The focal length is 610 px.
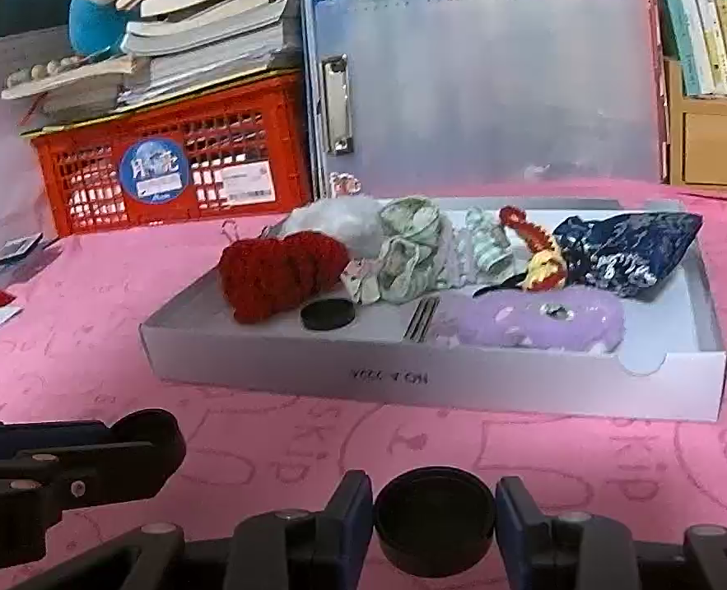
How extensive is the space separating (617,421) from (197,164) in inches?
21.94

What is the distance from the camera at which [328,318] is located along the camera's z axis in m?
0.369

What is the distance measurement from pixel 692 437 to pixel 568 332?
7.2cm

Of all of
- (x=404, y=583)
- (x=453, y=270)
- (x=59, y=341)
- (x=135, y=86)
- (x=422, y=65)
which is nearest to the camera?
(x=404, y=583)

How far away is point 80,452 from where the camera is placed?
170 mm

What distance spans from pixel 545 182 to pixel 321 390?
0.361 metres

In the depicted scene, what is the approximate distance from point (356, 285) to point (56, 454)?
0.240m

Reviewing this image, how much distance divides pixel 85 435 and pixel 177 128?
523 mm

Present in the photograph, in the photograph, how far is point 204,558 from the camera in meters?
0.086

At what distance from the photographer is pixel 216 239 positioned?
0.598m

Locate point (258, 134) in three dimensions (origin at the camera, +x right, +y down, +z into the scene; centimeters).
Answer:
(-11.3, -16.9, 62.9)

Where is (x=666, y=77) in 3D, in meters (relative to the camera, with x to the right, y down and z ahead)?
(0.281, -0.213, 0.508)

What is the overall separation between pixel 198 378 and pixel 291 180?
1.139ft

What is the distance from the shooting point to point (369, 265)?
0.381 meters

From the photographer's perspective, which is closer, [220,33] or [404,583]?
[404,583]

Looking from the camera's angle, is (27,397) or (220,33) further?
(220,33)

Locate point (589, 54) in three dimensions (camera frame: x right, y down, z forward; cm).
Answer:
(20.4, -22.8, 51.3)

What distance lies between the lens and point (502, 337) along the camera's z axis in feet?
0.873

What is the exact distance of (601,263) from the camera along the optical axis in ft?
1.115

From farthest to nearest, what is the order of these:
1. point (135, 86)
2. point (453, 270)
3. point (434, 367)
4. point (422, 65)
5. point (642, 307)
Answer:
point (135, 86) > point (422, 65) > point (453, 270) > point (642, 307) > point (434, 367)

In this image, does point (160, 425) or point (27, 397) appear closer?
point (160, 425)

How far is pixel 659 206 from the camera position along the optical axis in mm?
407

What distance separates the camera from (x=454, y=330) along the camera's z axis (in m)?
0.312
